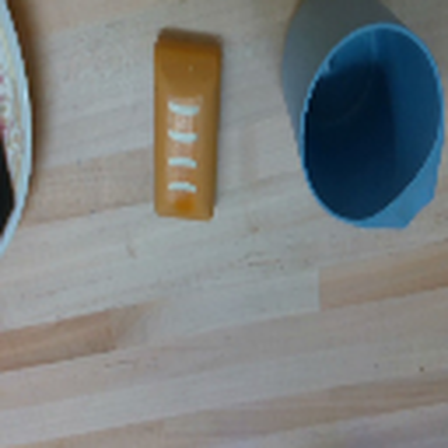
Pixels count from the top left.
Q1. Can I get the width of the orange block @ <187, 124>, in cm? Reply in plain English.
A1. The physical width of the orange block @ <187, 124> comes out to 4.3cm.

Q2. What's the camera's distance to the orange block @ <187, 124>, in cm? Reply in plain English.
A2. The range from the camera to the orange block @ <187, 124> is 29.6cm.

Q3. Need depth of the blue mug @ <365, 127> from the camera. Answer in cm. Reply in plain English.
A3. Seen from the camera, the blue mug @ <365, 127> lies at a depth of 29.6cm.

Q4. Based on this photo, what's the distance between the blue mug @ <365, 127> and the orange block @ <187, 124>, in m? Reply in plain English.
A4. The segment joining the blue mug @ <365, 127> and the orange block @ <187, 124> has a length of 0.122m.

